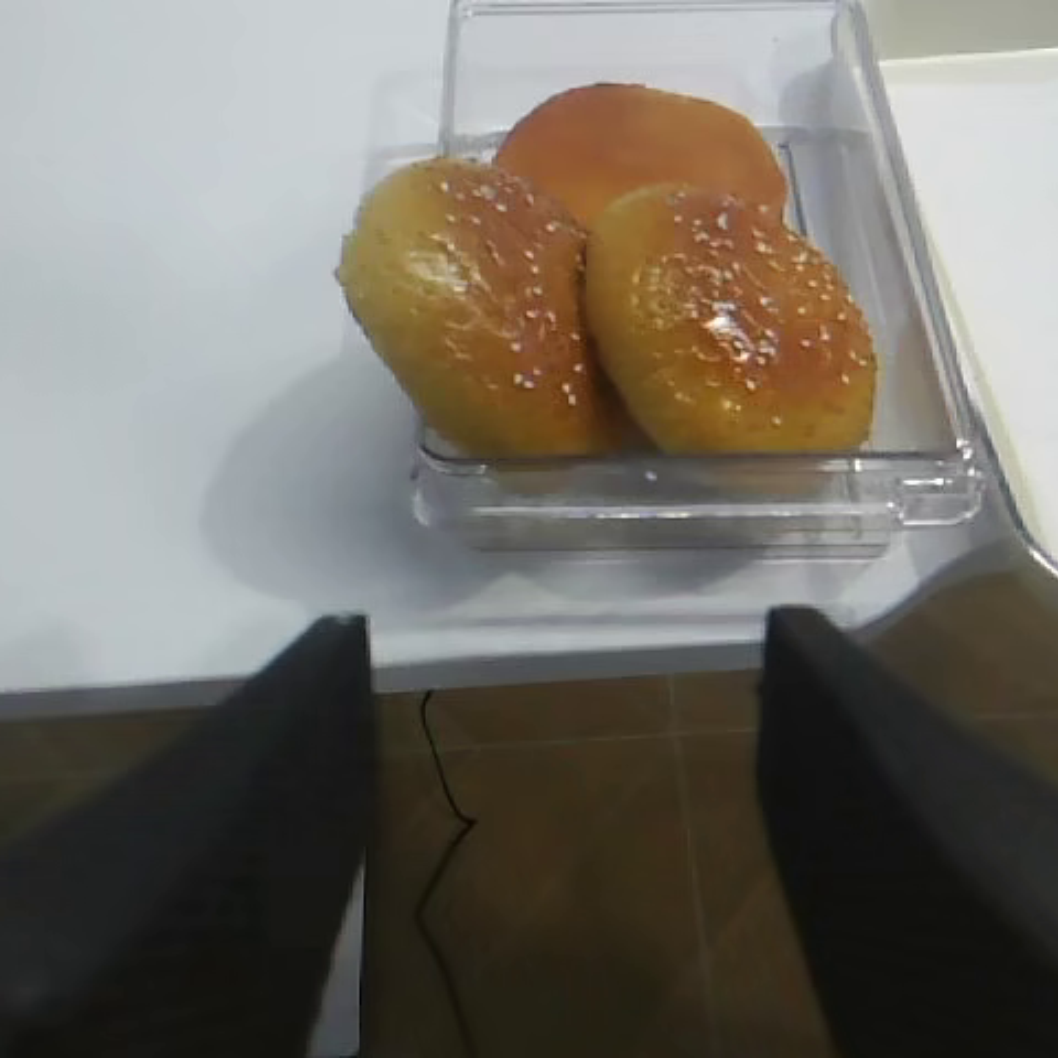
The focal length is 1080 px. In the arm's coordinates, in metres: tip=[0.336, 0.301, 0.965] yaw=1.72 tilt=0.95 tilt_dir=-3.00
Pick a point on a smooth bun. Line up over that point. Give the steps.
Smooth bun: pixel (640, 135)
Going straight down, the gripper lands at: (542, 958)
Error right in the image ≈ 0.032 m
Error up in the image ≈ 0.246 m
Image right, in the arm's axes = (cos(yaw), sin(yaw)) = (cos(1.72), sin(1.72)) = (-0.149, 0.989)
Image up, in the arm's axes = (-sin(yaw), cos(yaw)) = (-0.989, -0.149)
Move = error right * image right + error up * image up = 0.032 * (-0.149, 0.989) + 0.246 * (-0.989, -0.149) = (-0.248, -0.005) m
New position = tip + move = (0.336, 0.301) + (-0.248, -0.005) = (0.088, 0.296) m
Distance to move = sqrt((-0.248)^2 + (-0.005)^2) = 0.248 m
Already lined up (within 0.02 m)? 0.248 >= 0.02, so no
